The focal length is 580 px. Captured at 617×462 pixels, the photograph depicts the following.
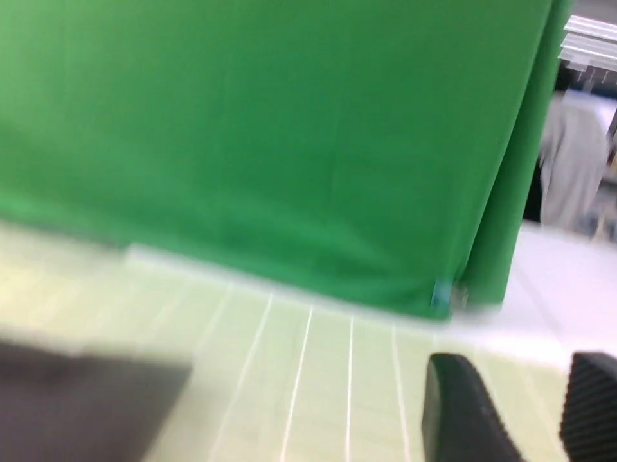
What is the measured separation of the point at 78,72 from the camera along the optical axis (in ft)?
2.204

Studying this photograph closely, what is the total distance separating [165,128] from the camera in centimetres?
68.1

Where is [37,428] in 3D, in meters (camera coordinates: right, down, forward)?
(-0.181, 0.132, 0.389)

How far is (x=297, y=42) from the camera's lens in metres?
0.635

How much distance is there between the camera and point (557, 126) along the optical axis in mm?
1944

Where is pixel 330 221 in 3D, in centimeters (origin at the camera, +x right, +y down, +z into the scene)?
(2.6, -1.2, 70.1)

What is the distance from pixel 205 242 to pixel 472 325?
0.352 m

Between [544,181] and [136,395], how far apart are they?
5.905 ft

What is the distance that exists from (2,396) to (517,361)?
52.1cm

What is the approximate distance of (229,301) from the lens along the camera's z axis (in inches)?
25.06

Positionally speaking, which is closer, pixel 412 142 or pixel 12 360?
pixel 12 360

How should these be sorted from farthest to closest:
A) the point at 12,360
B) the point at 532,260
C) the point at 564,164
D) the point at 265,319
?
1. the point at 564,164
2. the point at 532,260
3. the point at 265,319
4. the point at 12,360

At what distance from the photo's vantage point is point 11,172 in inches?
28.38

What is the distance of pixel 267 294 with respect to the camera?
67.7 centimetres

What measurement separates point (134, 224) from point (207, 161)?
5.09 inches

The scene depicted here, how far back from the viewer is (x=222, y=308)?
2.035 feet

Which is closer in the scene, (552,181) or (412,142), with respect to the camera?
(412,142)
